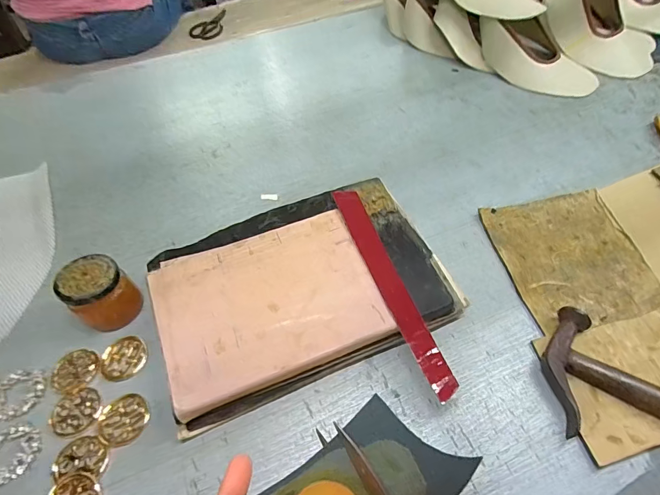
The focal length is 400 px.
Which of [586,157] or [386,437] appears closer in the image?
[386,437]

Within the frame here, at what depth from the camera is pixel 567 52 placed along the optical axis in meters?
0.705

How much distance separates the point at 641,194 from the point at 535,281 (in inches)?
8.31

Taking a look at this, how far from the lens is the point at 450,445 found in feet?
1.183

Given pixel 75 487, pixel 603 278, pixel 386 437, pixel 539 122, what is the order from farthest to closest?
pixel 539 122 → pixel 603 278 → pixel 75 487 → pixel 386 437

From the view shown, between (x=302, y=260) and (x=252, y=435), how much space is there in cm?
17.8

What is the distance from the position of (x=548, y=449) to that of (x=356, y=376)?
0.187 meters

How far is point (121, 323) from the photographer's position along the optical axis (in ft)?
1.533

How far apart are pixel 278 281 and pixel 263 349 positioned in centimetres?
7.5

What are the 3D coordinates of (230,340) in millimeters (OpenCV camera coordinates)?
(-95, 90, 399)

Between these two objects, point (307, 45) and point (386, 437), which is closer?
point (386, 437)

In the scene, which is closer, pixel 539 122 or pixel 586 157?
pixel 586 157

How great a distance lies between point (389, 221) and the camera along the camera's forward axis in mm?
468

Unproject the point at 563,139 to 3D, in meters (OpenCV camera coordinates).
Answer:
(0.352, -0.163, 0.580)

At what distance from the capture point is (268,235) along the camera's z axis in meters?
0.474

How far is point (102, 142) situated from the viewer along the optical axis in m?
0.653

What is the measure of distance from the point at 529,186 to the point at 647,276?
0.591 ft

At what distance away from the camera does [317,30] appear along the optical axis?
83.6cm

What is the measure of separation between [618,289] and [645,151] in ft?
0.898

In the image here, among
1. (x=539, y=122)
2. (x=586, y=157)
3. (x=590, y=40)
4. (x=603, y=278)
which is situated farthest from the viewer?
(x=590, y=40)

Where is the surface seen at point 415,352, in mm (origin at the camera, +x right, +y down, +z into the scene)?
(81, 99, 374)

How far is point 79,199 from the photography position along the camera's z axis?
583mm

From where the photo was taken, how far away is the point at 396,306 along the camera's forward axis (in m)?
0.400
